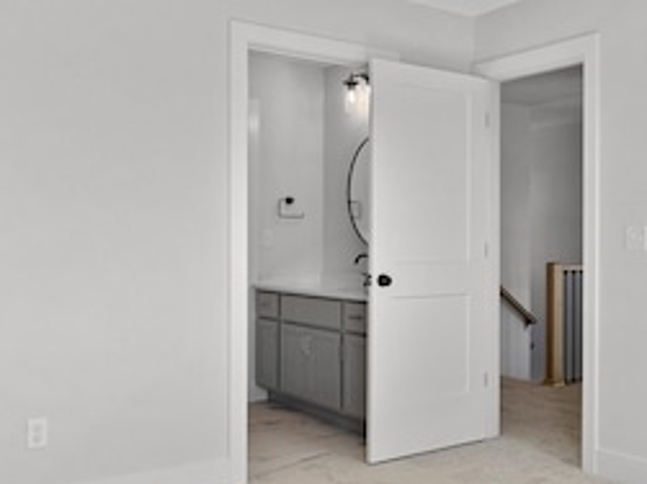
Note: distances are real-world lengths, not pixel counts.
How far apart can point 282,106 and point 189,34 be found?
81.8 inches

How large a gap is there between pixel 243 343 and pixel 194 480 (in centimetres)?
65

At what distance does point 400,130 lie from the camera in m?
4.16

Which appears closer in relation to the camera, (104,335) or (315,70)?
(104,335)

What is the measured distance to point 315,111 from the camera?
5.98m

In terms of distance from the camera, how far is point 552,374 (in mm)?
6091

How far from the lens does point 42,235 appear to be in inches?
138

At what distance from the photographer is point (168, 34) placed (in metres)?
3.74

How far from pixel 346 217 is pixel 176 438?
2561mm

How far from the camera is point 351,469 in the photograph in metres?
4.01

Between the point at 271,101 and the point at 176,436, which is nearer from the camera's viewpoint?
the point at 176,436

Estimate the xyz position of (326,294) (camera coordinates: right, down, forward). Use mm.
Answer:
(46, 319, 4827)

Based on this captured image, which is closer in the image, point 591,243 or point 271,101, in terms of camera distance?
point 591,243

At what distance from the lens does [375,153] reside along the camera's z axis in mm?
4101

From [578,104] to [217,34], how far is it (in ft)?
11.9

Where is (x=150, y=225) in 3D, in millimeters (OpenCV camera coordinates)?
(-726, -74, 3703)

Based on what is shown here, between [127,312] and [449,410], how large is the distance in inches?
70.0

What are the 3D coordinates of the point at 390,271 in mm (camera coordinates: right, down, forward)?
(371, 156, 4133)

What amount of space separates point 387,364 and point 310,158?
2285mm

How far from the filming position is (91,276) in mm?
3586

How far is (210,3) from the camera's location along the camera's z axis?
3826 millimetres
